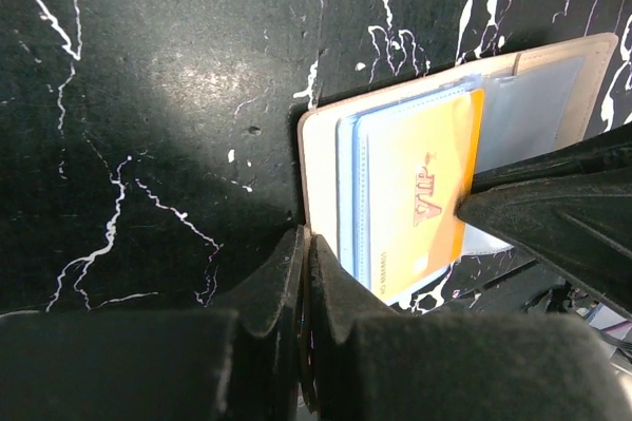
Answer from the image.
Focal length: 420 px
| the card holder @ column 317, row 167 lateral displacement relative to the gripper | 0.4 cm right |
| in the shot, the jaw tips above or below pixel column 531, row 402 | above |
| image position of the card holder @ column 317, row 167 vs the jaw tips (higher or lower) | higher |
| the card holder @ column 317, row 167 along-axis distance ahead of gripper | 1.1 cm |
